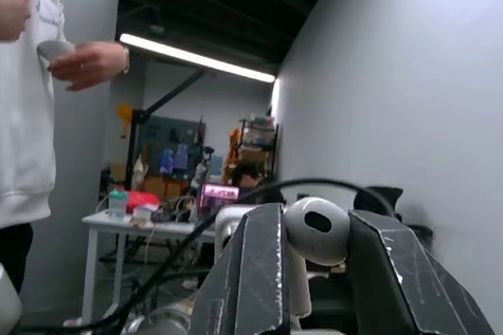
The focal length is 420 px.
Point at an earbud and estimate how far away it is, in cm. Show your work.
Pixel: (317, 223)
Edge pixels: (316, 198), (316, 263)
Size in the image = 263 − 198 = 65 px
True size ≈ 1.6 cm
Distance = focal length × true size ÷ size in the image = 420 × 1.6 ÷ 65 = 10.3 cm
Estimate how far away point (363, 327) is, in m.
0.083
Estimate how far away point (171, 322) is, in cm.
28.4
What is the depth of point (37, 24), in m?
0.843
